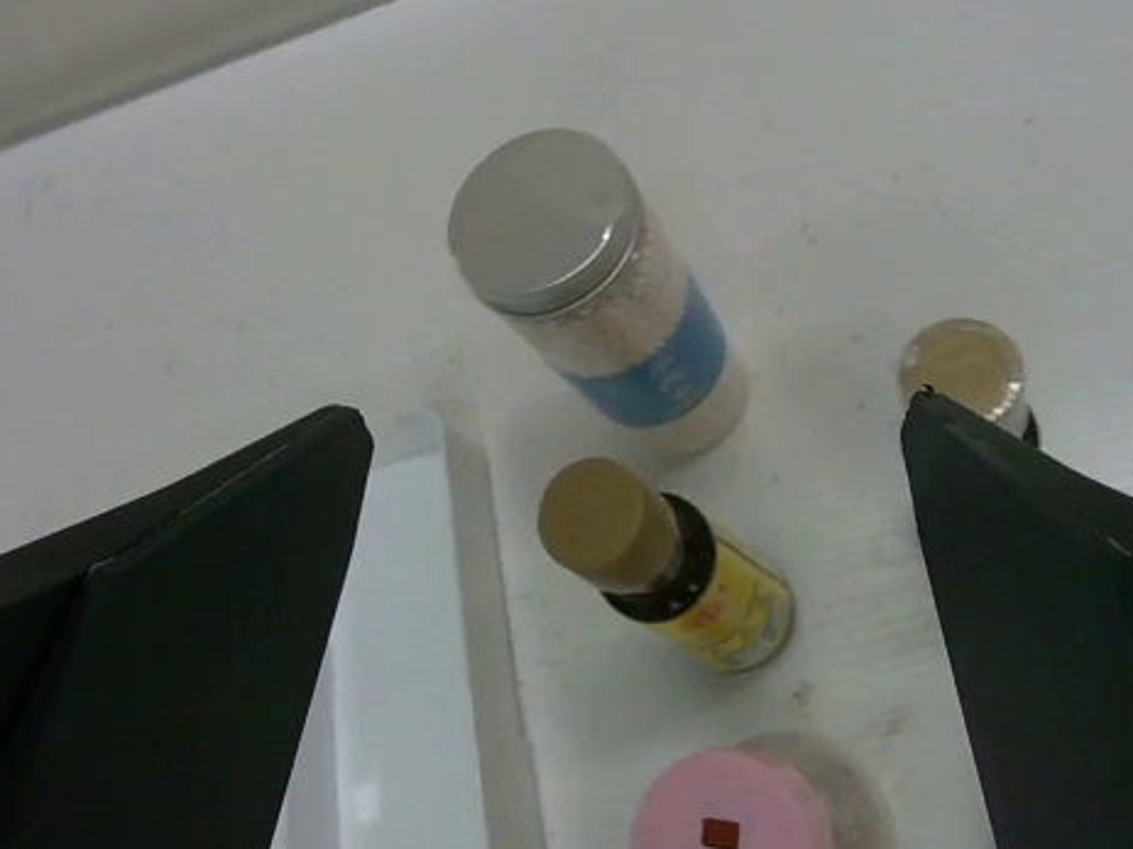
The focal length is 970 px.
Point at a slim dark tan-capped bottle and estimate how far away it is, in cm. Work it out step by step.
Pixel: (664, 566)
Edge pixels: (632, 620), (696, 513)
Span in pixels = √((696 - 632)² + (620 - 513)²) = 125 px
Physical span ≈ 3.4 cm
Depth = focal length · physical span / span in pixels = 970 · 3.4 / 125 = 26.4 cm
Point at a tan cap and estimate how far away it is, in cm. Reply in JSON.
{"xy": [608, 529], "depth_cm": 23.3}
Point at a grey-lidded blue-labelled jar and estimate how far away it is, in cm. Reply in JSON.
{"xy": [559, 248], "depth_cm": 27.5}
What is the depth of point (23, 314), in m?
0.566
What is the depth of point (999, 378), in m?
0.218
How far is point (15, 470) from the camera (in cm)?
51.0
